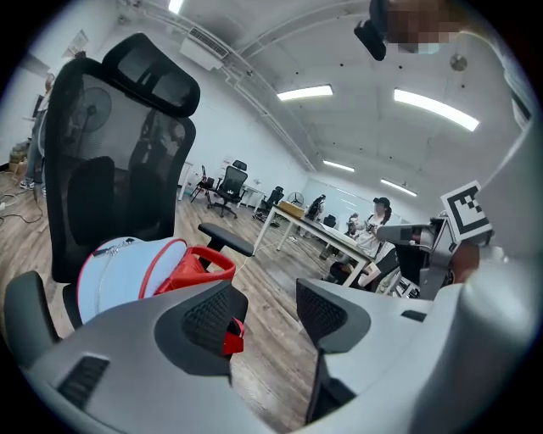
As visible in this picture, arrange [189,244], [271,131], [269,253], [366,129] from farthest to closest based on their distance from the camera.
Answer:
[271,131] > [366,129] > [269,253] > [189,244]

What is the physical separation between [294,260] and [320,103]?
407.1 cm

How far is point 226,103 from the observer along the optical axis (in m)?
2.536

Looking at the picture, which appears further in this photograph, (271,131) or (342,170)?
(342,170)

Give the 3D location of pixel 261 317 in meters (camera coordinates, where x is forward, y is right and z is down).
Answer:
(0.862, -0.065, 0.798)

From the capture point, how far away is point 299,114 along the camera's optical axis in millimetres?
3640

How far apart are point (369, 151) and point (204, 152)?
5228 mm

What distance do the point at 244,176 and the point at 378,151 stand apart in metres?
4.387

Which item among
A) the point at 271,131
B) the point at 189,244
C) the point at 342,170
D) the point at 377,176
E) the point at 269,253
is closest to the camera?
the point at 189,244

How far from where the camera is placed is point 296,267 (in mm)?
1972

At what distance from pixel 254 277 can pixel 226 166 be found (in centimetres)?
312.5

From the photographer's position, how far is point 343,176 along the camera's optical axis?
518.4 cm

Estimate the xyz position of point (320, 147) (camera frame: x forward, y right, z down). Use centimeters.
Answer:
(487.9, 215.5, -301.8)

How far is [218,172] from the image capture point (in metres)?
3.294

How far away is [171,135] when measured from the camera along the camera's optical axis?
0.351 metres

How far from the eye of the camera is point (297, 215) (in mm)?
1453

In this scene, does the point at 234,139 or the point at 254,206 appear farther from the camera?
the point at 254,206

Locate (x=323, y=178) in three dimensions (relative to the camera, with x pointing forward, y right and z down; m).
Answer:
(5.688, 2.553, -1.853)

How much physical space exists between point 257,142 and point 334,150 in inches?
125.02

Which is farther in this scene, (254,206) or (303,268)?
(254,206)

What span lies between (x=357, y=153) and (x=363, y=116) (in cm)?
191.5

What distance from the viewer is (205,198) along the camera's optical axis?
10.088ft

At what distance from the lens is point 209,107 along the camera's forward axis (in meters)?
2.333
